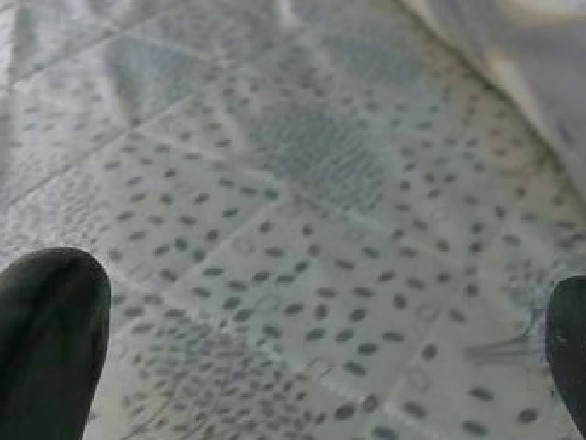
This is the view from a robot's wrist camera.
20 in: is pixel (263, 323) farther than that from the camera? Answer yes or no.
no
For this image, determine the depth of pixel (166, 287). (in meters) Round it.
0.29 m
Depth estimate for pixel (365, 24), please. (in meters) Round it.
0.52 m
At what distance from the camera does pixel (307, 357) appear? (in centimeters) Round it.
26 cm
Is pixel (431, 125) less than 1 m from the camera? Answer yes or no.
yes
